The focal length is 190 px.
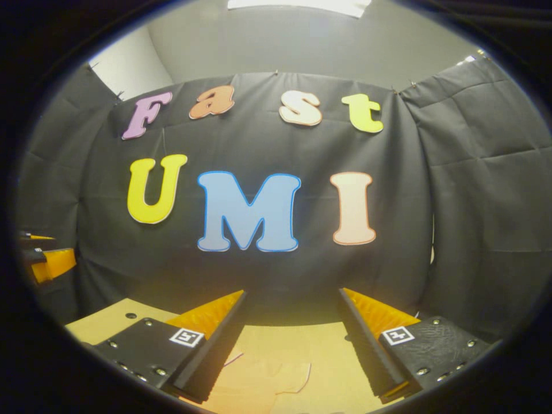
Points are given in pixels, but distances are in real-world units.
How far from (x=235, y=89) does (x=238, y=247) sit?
0.906 meters

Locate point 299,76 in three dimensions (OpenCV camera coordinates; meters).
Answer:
(0.118, -0.891, 0.829)

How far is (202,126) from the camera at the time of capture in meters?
0.727

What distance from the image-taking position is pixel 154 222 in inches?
24.28

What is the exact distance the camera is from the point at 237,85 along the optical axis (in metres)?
0.804

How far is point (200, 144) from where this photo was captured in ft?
2.313

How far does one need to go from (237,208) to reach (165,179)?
1.128ft

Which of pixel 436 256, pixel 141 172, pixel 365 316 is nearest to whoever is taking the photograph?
pixel 365 316

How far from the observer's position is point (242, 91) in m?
0.791

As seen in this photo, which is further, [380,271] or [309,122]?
[309,122]

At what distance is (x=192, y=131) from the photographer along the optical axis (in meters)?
0.721

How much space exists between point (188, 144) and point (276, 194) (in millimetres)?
472

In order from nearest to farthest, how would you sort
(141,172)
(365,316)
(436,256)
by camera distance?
1. (365,316)
2. (436,256)
3. (141,172)

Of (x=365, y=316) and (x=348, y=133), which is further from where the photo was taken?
(x=348, y=133)

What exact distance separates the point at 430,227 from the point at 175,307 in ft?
3.779

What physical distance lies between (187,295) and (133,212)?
0.453m

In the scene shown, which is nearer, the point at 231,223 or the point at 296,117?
the point at 231,223

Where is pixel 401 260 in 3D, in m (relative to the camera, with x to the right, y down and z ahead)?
(0.503, 0.245, 0.586)

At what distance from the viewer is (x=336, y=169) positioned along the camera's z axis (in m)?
0.699

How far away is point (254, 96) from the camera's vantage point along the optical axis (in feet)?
2.548

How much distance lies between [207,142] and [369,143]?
0.722 m

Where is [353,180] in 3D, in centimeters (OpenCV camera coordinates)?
(30.6, -12.1, 67.9)

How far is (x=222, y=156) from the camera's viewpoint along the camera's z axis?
0.687m
